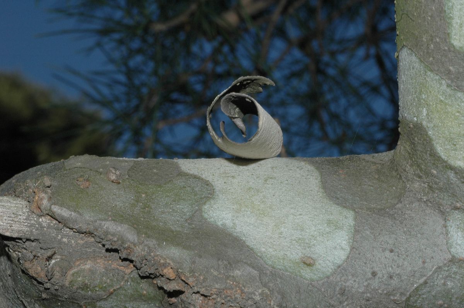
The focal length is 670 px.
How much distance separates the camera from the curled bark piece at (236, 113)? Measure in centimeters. 35.6 cm
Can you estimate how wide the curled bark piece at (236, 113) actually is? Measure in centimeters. 4.2 cm
